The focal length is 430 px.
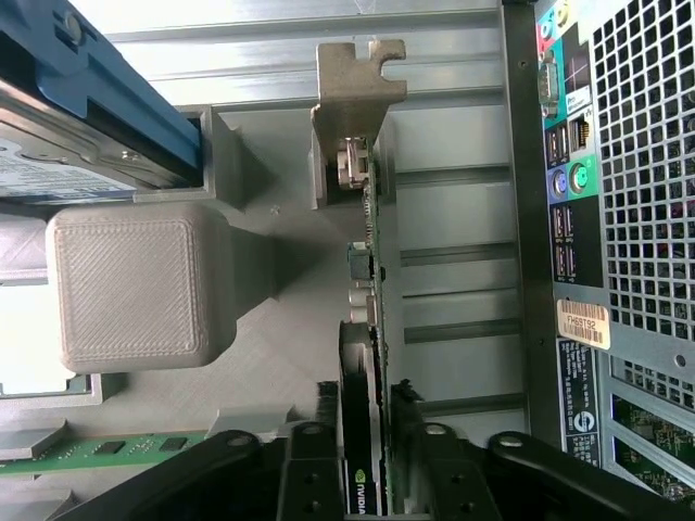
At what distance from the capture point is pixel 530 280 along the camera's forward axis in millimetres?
205

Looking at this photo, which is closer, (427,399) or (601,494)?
(601,494)

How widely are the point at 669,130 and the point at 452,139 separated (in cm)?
10.2

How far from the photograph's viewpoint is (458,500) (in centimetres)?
7.4

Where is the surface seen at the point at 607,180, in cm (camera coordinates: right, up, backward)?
(9.8, 3.2, -16.0)

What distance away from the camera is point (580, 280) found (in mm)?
182

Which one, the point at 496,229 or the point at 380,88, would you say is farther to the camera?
the point at 496,229

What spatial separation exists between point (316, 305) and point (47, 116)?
0.143 m

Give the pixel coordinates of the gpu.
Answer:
(364, 271)

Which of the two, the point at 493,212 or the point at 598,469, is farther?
the point at 493,212

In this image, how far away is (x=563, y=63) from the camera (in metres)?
0.180

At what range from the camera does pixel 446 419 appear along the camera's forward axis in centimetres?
22.1

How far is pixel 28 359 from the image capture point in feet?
0.628

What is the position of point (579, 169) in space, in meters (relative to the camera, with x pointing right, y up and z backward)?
(0.097, 0.040, -0.176)

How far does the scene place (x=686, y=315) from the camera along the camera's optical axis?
12.9cm

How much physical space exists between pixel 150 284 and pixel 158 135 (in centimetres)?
8.0

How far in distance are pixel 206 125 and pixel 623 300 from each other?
6.81 inches

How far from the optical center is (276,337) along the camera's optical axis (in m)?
0.213
